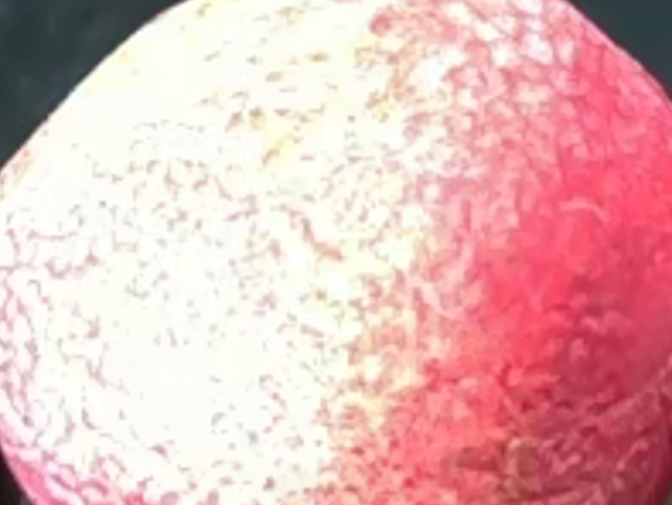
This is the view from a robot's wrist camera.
[request] For this image, determine the depth of the red-and-white textured ball at [346, 332].
[reply] 3.2 inches.
[request] Point [46, 83] or point [308, 472], which one's closer?
[reply] Point [308, 472].
[request] Point [5, 254] — depth?
[reply] 3.6 inches.
[request] What distance is point [643, 503] from the camera at?
[reply] 3.7 inches.
[request] What's the depth of point [400, 288] in this frame?
[reply] 3.3 inches.
